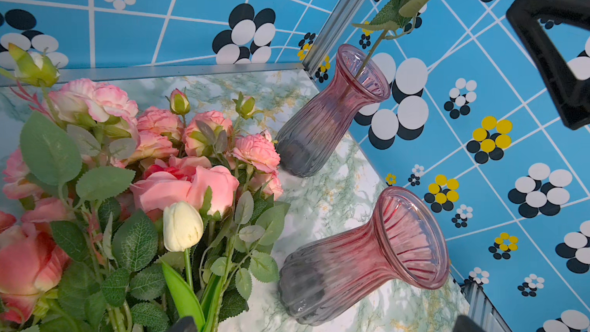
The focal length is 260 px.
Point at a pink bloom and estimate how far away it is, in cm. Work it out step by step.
Position in the image: (254, 150)
Endpoints: (238, 137), (279, 159)
Size in the image = √((279 - 238)² + (159 - 137)²) = 47 px
Real size ≈ 6.2 cm
Depth = focal length × real size / size in the image = 260 × 6.2 / 47 = 34.3 cm
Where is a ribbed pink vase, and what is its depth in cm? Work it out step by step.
Position in the image: (308, 136)
Endpoints: (291, 174), (371, 61)
Size in the image = √((371 - 291)² + (174 - 61)²) = 138 px
Real size ≈ 22.4 cm
Depth = focal length × real size / size in the image = 260 × 22.4 / 138 = 42.2 cm
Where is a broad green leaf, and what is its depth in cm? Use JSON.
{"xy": [52, 158], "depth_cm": 21.2}
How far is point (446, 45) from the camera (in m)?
0.572
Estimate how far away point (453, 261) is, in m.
0.711
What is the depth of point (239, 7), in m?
0.492
